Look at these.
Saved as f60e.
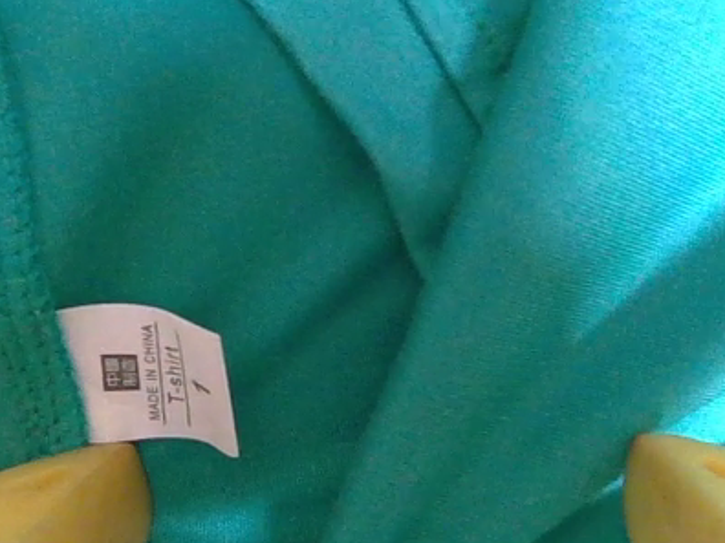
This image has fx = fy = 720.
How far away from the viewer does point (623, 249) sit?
8.4 centimetres
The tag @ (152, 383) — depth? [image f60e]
8.9 centimetres
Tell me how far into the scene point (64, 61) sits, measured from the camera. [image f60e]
7.9 centimetres
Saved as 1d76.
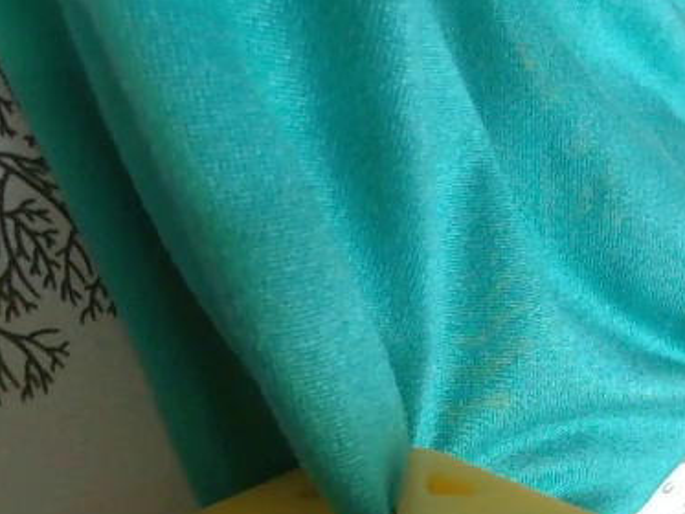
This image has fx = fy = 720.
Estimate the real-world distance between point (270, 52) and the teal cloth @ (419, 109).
2.1 centimetres
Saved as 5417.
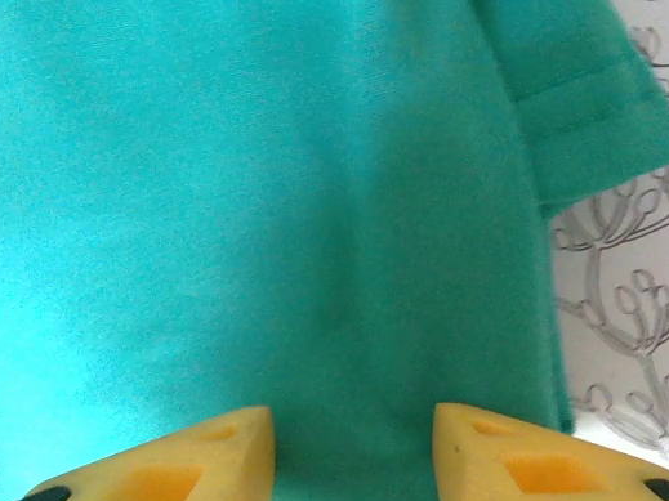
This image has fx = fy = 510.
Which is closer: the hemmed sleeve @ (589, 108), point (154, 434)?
the hemmed sleeve @ (589, 108)
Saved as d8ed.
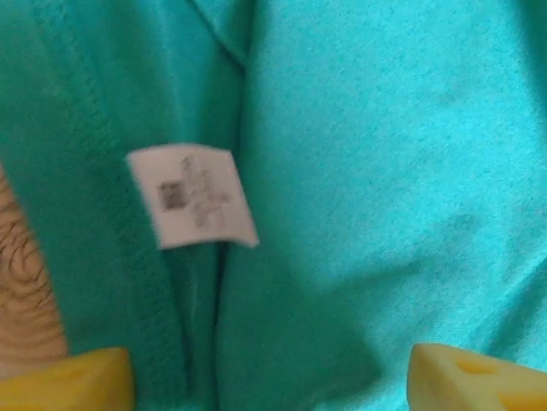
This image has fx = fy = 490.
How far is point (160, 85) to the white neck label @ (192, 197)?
2.2 centimetres
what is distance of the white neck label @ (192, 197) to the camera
9.6 centimetres
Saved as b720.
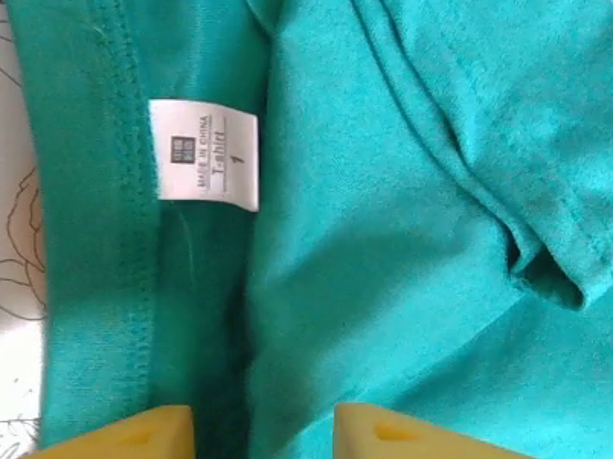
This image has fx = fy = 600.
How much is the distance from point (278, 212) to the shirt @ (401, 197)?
3.1 centimetres
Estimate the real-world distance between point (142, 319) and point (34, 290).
2.2 centimetres
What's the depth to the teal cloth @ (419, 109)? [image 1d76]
9.1 centimetres
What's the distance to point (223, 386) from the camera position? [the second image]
8.7 centimetres
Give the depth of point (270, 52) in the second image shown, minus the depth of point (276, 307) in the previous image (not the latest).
-2.2 centimetres
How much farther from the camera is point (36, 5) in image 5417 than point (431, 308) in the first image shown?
2.6 centimetres
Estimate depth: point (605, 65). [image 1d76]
13.9 centimetres
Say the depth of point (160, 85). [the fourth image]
9.2 centimetres
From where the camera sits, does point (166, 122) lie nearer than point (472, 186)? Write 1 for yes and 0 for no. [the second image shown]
1
